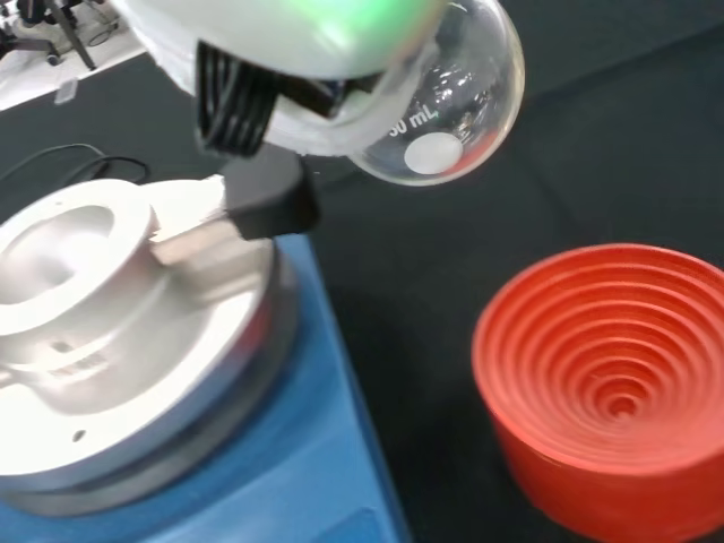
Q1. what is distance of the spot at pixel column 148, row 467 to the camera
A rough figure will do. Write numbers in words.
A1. Twenty-three centimetres

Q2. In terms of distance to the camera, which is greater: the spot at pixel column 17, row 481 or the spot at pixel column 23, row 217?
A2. The spot at pixel column 23, row 217

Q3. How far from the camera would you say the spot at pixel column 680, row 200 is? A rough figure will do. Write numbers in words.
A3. Thirty-four centimetres

